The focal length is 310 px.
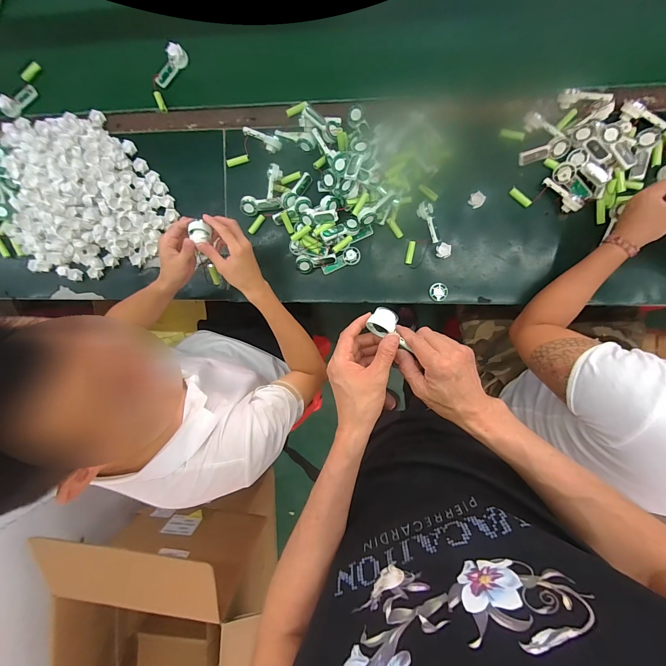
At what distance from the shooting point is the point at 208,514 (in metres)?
1.129

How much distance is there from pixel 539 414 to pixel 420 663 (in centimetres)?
64.0

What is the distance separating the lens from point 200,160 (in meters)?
0.733

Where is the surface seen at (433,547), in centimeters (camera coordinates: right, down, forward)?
(9.6, 20.7, 29.7)

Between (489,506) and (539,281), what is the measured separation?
0.573m

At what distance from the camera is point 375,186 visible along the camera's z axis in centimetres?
64.3

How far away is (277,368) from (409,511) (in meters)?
0.559

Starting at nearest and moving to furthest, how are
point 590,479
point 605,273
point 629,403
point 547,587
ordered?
point 547,587, point 590,479, point 629,403, point 605,273

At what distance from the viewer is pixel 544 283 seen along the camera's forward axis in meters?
0.696

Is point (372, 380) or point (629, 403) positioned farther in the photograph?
point (629, 403)

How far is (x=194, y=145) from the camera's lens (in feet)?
2.418

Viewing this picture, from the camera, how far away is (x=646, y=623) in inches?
7.48

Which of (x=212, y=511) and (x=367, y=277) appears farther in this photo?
(x=212, y=511)

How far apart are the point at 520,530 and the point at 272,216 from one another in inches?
27.29

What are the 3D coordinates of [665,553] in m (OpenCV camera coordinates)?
(0.329, 0.218, 0.305)

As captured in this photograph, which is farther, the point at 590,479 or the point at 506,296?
the point at 506,296

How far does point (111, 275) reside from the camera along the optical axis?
78.8cm

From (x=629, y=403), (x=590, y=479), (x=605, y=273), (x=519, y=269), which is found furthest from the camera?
(x=519, y=269)

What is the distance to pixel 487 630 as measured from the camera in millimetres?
208

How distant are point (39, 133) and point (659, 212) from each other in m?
1.329

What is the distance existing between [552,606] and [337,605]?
18.1 centimetres

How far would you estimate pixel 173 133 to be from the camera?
745mm

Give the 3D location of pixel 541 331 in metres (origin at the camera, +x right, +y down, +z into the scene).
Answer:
(0.420, -0.003, 0.620)
